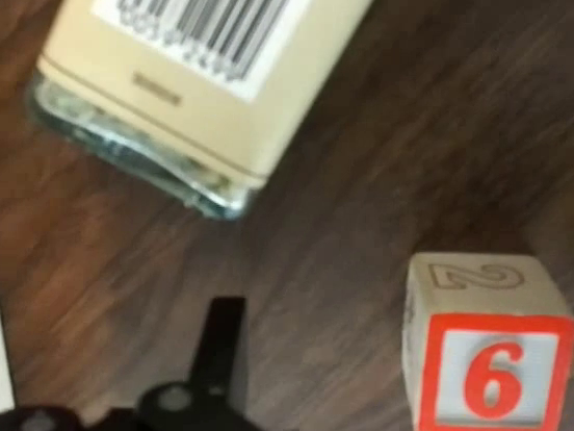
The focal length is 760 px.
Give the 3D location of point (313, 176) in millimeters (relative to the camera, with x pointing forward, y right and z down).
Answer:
(172, 6, -9)

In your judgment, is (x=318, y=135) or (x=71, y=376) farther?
(x=71, y=376)

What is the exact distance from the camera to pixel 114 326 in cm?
18.7

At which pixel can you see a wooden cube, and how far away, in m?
(495, 377), 0.153 m

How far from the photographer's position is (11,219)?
0.178m

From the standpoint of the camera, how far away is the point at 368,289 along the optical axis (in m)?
0.181

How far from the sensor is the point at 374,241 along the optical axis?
177mm

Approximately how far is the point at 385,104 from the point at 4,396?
0.116 m

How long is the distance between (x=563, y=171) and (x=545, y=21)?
3.3cm

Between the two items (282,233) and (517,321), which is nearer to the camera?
(517,321)

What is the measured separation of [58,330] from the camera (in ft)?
0.616

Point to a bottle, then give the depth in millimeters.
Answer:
(217, 21), 119 millimeters

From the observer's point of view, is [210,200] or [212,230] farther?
[212,230]

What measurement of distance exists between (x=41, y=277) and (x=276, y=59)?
93mm

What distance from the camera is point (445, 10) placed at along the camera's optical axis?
158mm

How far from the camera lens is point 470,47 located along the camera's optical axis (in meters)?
0.161

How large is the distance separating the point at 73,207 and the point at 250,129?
6.8 centimetres

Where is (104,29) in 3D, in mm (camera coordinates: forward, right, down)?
(120, -28, -29)

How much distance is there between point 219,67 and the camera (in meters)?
0.121
